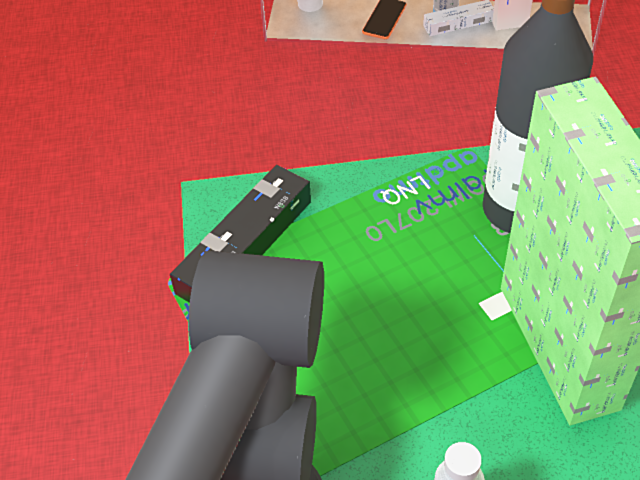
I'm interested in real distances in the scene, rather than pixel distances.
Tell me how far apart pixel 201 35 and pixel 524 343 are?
1.81 meters

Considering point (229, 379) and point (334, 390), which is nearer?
point (229, 379)

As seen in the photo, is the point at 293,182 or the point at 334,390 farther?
the point at 293,182

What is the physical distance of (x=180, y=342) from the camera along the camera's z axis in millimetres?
2045

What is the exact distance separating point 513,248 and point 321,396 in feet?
0.82

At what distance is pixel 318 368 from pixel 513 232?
246 mm

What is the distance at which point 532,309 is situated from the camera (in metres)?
1.00

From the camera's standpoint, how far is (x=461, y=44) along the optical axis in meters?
2.57

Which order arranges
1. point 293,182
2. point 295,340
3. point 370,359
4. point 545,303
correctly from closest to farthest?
point 295,340, point 545,303, point 370,359, point 293,182

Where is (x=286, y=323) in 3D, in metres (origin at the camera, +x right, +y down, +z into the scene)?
(-0.025, 0.063, 0.739)

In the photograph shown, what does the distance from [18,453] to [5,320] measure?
32.1cm

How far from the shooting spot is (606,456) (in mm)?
963

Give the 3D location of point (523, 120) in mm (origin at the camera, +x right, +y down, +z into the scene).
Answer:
(206, -121, 996)

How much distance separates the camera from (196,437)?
0.73 metres

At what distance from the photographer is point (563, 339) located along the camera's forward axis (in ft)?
3.08

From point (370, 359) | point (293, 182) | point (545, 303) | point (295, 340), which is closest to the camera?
point (295, 340)

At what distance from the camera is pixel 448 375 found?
3.357 feet

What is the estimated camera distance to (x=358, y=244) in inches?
44.65

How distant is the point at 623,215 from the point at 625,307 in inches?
3.91

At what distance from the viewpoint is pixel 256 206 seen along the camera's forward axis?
112.4 centimetres

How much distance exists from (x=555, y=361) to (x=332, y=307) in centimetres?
24.8

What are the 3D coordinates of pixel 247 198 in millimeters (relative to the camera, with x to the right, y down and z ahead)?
(-83, -48, 1132)

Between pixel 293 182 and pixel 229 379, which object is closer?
pixel 229 379
